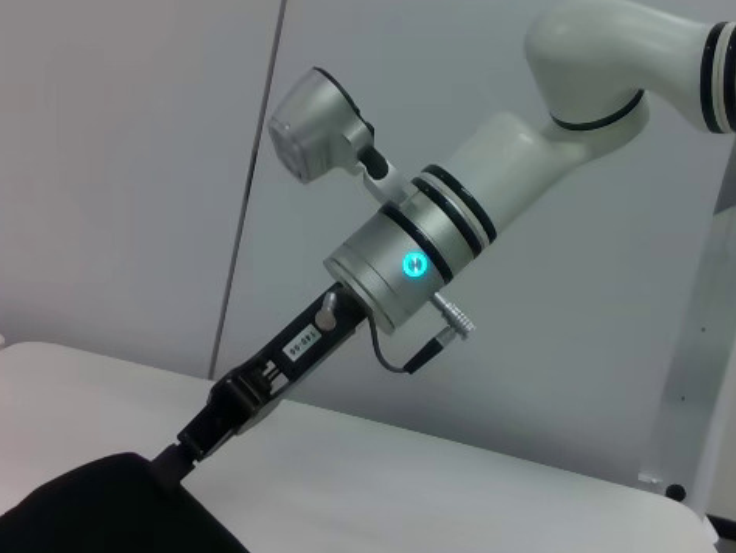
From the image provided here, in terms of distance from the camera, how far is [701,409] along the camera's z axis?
2001mm

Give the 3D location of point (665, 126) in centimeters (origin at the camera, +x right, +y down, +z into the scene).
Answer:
(23.9, -12.1, 75.6)

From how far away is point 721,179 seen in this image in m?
0.763

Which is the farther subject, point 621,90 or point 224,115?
point 224,115

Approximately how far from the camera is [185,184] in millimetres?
801

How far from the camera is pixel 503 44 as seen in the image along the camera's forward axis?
0.749m

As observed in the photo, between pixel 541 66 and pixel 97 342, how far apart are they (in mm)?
504

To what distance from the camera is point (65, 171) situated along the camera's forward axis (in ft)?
2.653

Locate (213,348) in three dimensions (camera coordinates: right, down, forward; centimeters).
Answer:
(-13.5, 6.3, 83.1)

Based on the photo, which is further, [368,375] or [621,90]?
[368,375]

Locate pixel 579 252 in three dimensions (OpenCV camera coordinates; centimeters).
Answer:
(17.6, -2.0, 78.3)

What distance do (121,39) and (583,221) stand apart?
0.407 meters

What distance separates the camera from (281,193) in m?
0.796

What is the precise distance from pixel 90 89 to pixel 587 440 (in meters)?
0.514

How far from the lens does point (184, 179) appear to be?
0.801 metres

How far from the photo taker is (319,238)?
0.801m

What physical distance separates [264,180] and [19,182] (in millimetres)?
209

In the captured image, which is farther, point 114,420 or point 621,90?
point 114,420

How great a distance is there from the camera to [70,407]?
69.2 centimetres

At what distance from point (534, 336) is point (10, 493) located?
432 millimetres

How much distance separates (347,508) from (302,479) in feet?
0.153
